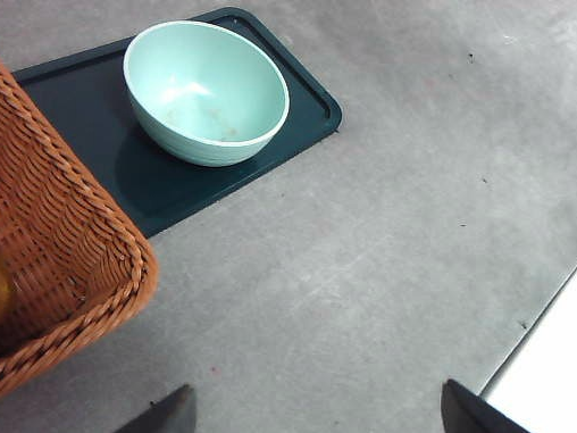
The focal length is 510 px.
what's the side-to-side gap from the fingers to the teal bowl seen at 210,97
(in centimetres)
left: 9.6cm

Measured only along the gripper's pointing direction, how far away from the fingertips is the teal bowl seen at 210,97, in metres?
0.365m

